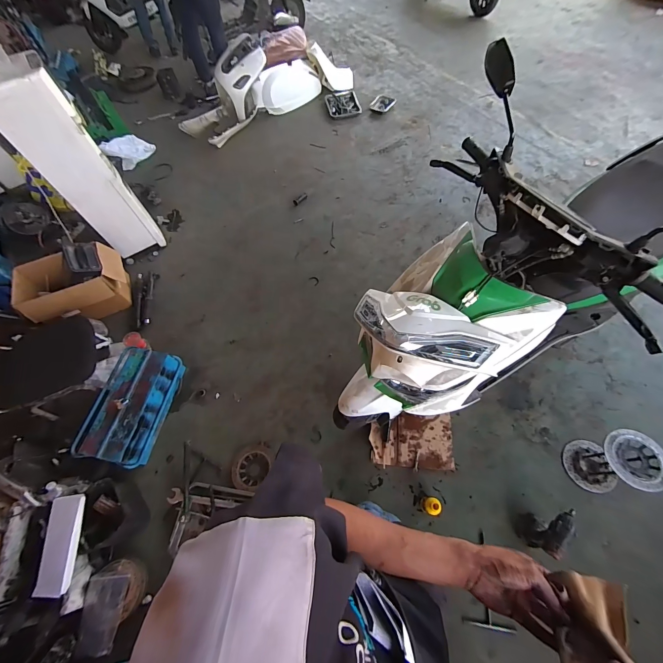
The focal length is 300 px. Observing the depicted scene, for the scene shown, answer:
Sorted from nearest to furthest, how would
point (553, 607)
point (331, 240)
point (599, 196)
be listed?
point (553, 607) < point (599, 196) < point (331, 240)

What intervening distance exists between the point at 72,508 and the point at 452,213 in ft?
9.32

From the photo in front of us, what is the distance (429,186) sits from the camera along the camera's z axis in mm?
2441

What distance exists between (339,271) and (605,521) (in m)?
1.86

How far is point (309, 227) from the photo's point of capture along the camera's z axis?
2.24 meters

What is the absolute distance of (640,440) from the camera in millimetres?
1200

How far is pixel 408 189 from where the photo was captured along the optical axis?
2426 mm

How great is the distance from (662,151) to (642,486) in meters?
1.24

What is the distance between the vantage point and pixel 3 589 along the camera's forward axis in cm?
128.6

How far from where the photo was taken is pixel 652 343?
584mm

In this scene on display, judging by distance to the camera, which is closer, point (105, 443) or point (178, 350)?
point (105, 443)

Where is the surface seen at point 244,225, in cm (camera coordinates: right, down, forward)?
(-65.1, -79.5, 225.5)

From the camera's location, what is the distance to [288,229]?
7.238 ft

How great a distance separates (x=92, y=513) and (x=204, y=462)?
464mm

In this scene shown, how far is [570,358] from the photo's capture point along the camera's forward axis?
1.71 metres

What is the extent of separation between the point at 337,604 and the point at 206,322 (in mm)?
1926

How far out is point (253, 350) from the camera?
1839 millimetres

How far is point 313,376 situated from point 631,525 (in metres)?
1.57

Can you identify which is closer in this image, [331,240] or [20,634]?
[20,634]

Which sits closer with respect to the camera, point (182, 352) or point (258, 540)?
point (258, 540)

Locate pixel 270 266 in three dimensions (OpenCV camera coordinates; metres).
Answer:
(-0.414, -0.444, 2.066)

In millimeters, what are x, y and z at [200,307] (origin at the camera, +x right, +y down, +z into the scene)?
(-859, -161, 1986)

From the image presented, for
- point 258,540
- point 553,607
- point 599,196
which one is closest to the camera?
point 258,540
